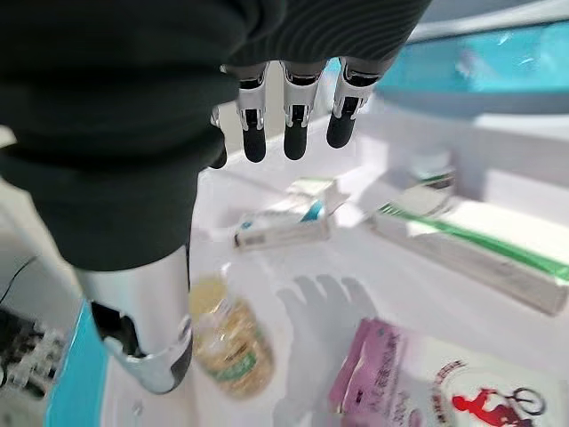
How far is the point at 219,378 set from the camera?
8.01 inches

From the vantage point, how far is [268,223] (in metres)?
0.367

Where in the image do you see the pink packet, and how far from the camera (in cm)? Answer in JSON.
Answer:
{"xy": [372, 364], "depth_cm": 19.0}

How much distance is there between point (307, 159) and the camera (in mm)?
447

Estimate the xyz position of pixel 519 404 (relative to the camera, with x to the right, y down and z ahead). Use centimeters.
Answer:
(13.4, 10.5, 15.2)

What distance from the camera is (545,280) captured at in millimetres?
214

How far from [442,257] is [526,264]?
0.229 ft

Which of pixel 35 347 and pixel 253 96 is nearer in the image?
pixel 253 96

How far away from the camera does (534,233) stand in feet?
0.817

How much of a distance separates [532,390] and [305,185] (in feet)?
1.063

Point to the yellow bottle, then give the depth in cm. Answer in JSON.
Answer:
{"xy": [226, 342], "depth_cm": 19.3}

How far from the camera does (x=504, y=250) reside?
0.804 ft

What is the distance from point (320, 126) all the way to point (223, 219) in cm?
21.6

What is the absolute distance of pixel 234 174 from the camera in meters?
0.418

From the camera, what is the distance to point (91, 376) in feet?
0.457

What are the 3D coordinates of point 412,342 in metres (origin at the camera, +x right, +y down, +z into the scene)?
(0.095, 0.090, 0.198)

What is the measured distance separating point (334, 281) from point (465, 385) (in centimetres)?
14.9

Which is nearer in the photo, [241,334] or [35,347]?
[241,334]

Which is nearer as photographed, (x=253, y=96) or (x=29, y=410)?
(x=253, y=96)
